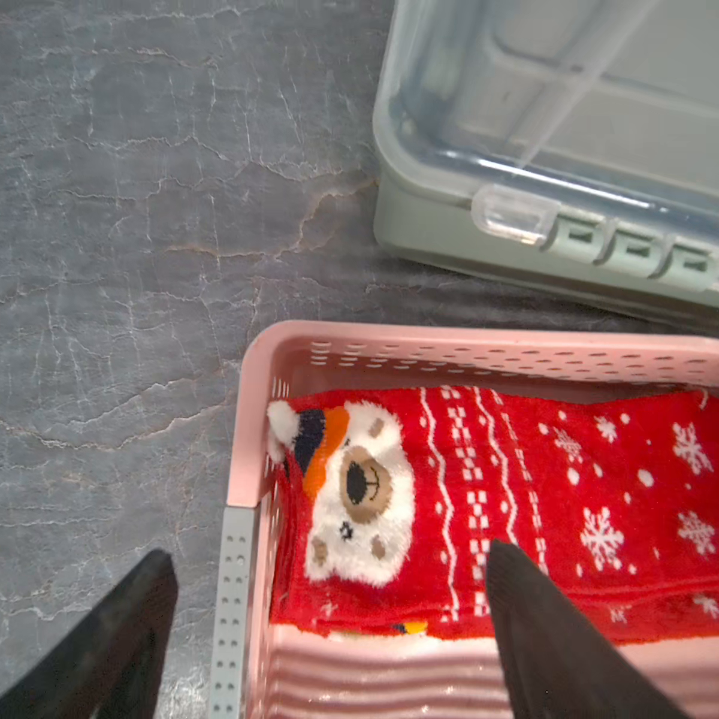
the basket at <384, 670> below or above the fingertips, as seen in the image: Below.
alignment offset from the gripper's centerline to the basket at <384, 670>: 3 centimeters right, 15 centimeters down.
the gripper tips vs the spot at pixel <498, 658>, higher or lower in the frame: Higher.
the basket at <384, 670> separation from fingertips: 16 centimeters.
